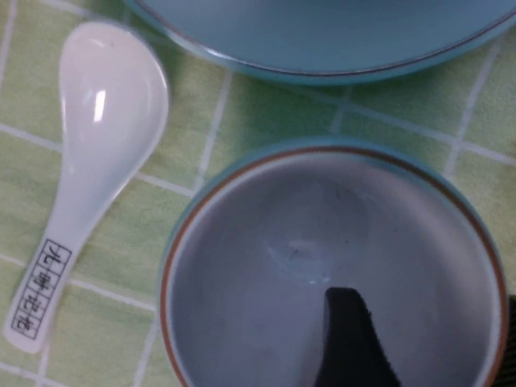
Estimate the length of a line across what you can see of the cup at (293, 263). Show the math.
Actual size ~ 6.8 cm
Opposite edges: (164, 263), (501, 263)
Size in the image = 501 - 164 = 337 px
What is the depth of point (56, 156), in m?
0.175
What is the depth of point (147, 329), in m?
0.186
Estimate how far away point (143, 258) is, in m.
0.180
